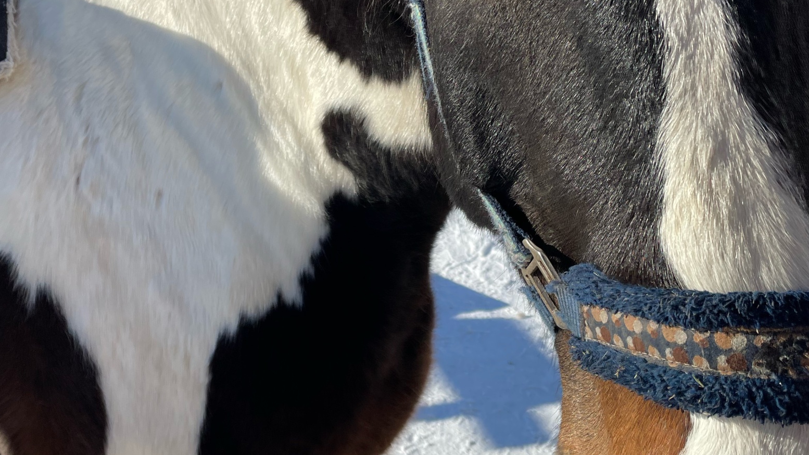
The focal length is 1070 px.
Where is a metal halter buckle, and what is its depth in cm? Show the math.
Pixel: (541, 280)
Edge pixels: (526, 238), (560, 329)
Size in the image = √((560 - 526)² + (329 - 238)²) = 97 px
Physical size ≈ 7.6 cm
Depth = focal length × physical size / size in the image = 1070 × 7.6 / 97 = 83.8 cm
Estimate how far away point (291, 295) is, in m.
1.08
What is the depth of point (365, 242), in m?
1.11
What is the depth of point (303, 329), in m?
1.08
